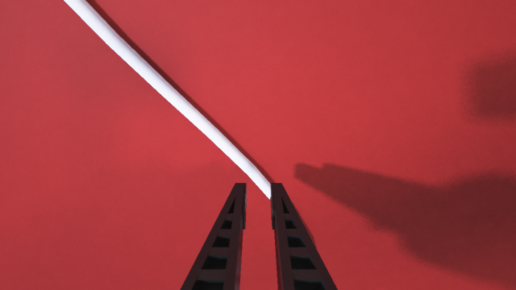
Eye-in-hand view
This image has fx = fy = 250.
**Question:** What vertical offset, in the gripper frame, lies between point x=64, y=285 and the gripper's approach axis? Report lengths in m. Format: JSON Use signs: + is down.
**Answer:** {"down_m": 0.136}

**Question:** By how much should the gripper move forward to bring its tips level with point x=466, y=62? Report lengths in m. Format: JSON
**Answer:** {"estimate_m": 0.034}

**Question:** Robot: what's my move to point x=151, y=275 in my own frame, on all axes? Report lengths in m. Format: JSON Positive means right and down and forward.
**Answer:** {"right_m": -0.088, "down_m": 0.120, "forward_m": 0.035}

